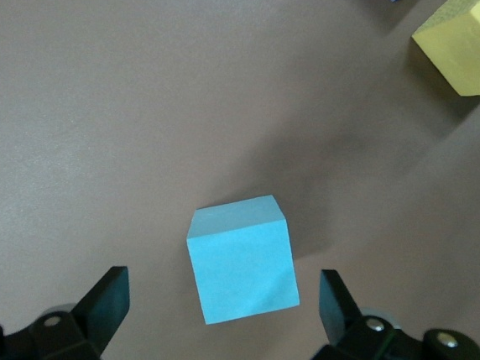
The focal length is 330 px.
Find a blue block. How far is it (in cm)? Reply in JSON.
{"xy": [237, 242], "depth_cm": 19.5}
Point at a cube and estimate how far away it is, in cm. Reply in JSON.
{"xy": [465, 39], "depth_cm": 20.4}
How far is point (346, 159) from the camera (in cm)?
25.3
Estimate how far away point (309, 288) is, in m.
0.267
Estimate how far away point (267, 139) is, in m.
0.246
